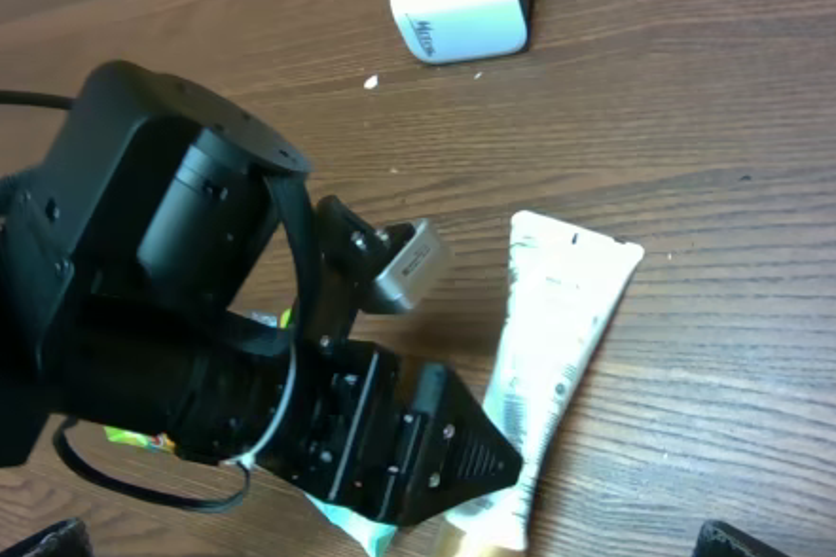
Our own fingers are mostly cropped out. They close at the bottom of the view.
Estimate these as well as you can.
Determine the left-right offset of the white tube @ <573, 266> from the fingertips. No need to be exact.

Right by 102 millimeters.

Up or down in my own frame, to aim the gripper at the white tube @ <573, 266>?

Down.

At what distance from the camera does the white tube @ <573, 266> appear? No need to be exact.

Approx. 346 millimeters.

